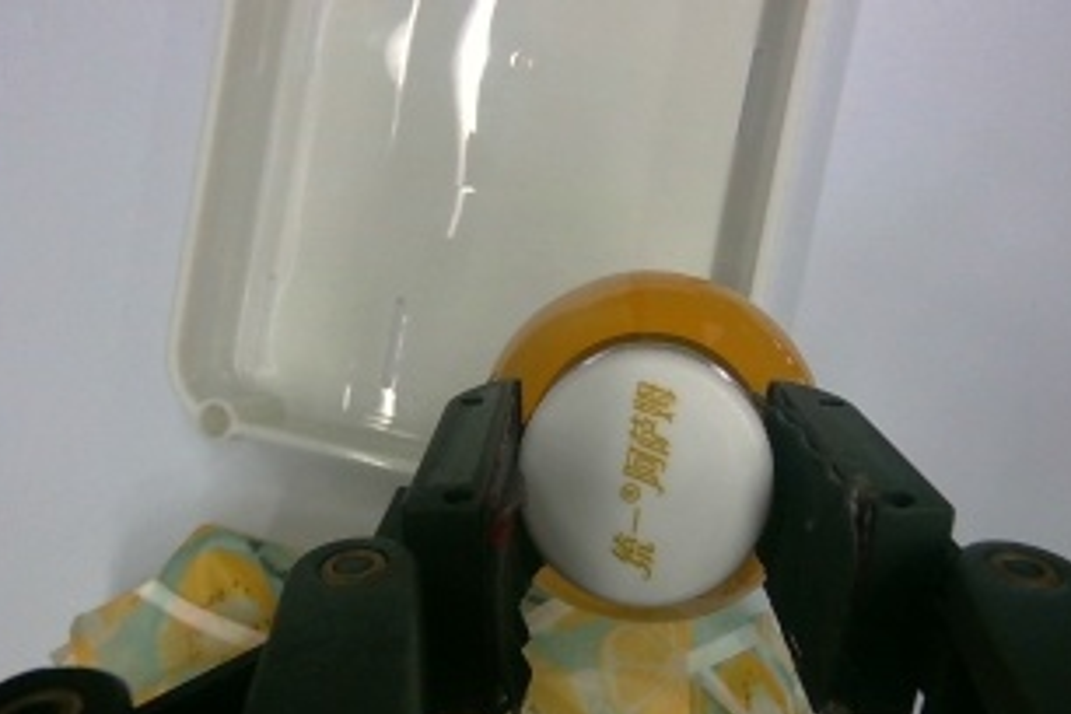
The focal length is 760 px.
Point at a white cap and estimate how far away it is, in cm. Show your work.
Pixel: (649, 467)
Edge pixels: (647, 344), (647, 603)
Span in pixels = 603 - 344 = 259 px
Actual span ≈ 3.3 cm
Depth = focal length · actual span / span in pixels = 760 · 3.3 / 259 = 9.7 cm
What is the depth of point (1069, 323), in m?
0.28
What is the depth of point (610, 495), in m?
0.10
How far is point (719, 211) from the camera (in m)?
0.29
